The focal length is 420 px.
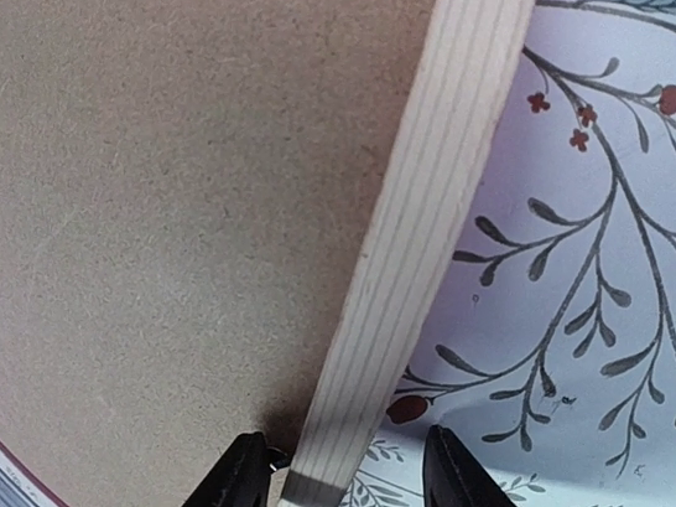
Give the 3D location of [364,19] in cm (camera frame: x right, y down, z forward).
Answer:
(0.5, -4.3, 7.0)

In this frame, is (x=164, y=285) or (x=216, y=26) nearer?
(x=216, y=26)

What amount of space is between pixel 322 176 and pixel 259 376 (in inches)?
1.99

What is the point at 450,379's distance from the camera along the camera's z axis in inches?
3.61

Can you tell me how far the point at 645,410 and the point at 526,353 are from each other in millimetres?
37

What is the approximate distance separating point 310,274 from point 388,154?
0.029 m

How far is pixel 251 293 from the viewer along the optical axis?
9.2cm

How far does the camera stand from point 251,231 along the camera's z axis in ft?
0.289

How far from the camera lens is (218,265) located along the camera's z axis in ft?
0.304

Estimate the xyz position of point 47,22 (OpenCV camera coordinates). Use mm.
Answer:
(-85, -66, 90)

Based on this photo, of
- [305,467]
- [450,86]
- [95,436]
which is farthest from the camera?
[95,436]

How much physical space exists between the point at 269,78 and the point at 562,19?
59mm

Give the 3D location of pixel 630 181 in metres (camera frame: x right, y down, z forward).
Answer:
(0.057, -0.013, 0.068)

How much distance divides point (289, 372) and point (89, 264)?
2.54 inches

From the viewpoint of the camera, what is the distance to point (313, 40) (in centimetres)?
7.3

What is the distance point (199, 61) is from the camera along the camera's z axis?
8.1cm

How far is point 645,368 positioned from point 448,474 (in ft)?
0.166

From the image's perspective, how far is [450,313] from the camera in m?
0.087

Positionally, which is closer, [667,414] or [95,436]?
[667,414]

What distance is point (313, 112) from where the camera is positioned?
0.255 ft

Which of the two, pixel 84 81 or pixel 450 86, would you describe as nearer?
pixel 450 86

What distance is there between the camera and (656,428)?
0.257ft

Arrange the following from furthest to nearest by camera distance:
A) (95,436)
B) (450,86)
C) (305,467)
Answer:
(95,436) → (305,467) → (450,86)
